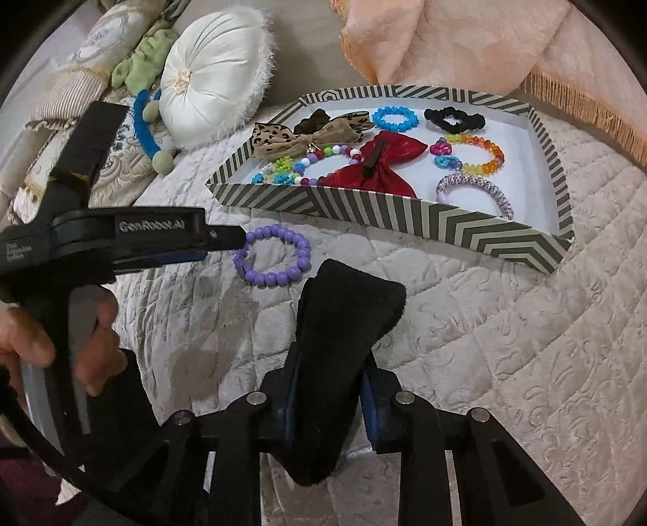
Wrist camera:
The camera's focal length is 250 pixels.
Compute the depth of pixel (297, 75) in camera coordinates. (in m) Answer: 0.407m.
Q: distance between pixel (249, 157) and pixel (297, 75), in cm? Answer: 33.9cm.
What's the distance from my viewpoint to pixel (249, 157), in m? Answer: 0.275m.
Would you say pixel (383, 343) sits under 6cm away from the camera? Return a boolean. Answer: False
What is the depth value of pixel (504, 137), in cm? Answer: 18.3cm.
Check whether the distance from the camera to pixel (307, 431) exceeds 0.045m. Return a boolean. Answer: True
